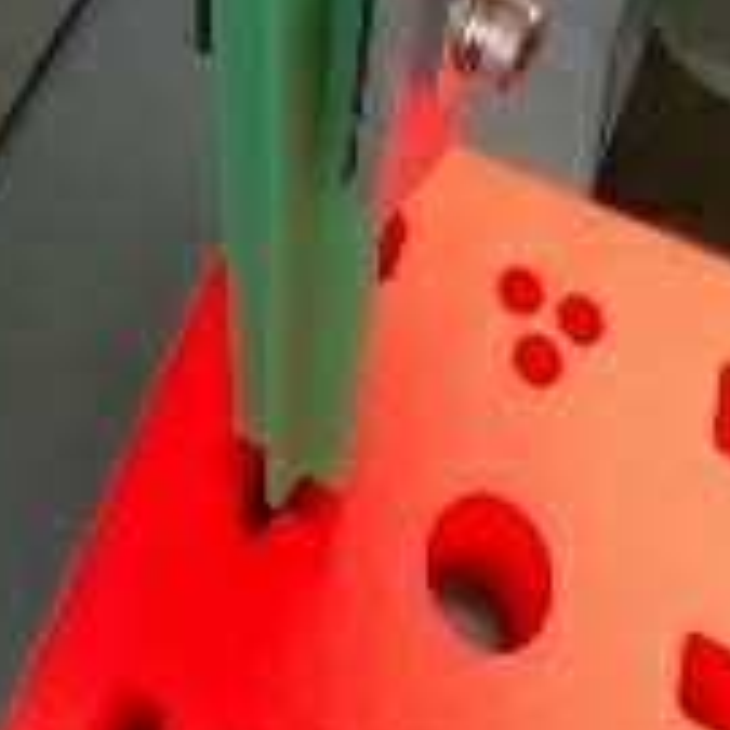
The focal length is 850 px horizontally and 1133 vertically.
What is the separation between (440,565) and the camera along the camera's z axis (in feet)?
0.930

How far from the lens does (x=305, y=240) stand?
15.6 centimetres

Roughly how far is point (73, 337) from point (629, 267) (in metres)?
0.207

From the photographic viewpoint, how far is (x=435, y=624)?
24.6 centimetres

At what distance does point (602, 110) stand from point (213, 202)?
0.179m

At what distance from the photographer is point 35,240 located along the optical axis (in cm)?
34.2

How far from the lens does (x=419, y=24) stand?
108mm

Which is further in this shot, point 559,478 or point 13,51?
point 13,51

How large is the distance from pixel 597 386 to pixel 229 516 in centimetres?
12.0

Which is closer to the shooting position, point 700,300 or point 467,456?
point 467,456

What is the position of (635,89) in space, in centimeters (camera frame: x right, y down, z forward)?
(10.2, -7.9, 33.0)

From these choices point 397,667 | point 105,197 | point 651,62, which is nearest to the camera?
point 397,667

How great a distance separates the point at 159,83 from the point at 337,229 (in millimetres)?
258

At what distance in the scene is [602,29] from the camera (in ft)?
1.360

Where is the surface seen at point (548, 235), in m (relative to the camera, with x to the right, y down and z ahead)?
(0.063, -0.034, 0.302)

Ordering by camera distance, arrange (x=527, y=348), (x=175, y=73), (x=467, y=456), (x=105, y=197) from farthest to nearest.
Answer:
(x=175, y=73), (x=105, y=197), (x=527, y=348), (x=467, y=456)

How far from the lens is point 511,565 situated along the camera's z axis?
27.5cm

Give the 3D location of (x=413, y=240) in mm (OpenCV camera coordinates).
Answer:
(16, -33, 295)

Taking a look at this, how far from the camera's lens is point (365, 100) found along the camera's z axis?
4.66 inches

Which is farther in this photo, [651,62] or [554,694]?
[651,62]

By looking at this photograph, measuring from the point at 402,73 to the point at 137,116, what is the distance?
0.289 metres

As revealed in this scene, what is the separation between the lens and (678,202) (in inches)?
14.27

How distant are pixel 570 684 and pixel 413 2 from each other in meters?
0.177
